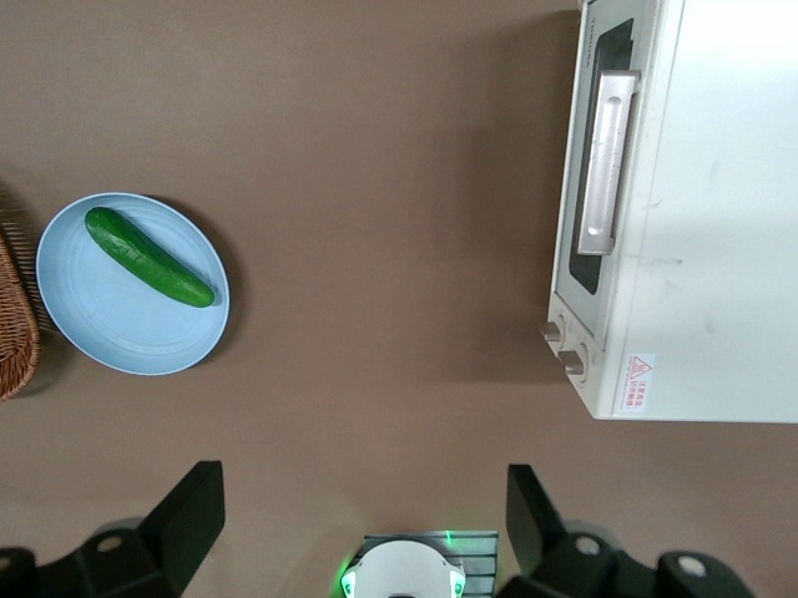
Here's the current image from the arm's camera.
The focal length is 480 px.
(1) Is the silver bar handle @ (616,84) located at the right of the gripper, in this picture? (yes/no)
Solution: yes
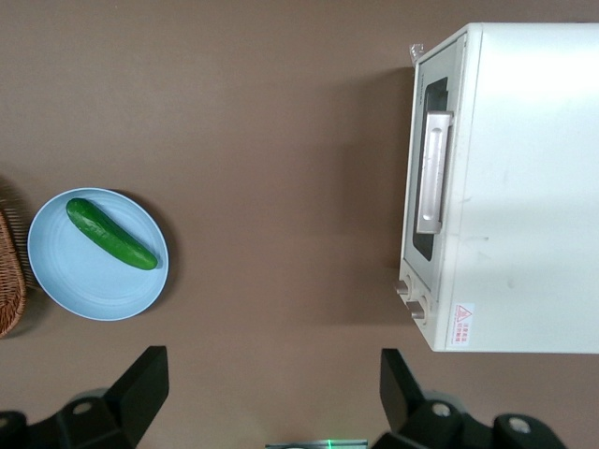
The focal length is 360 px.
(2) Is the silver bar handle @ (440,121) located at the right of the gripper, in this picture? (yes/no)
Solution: yes
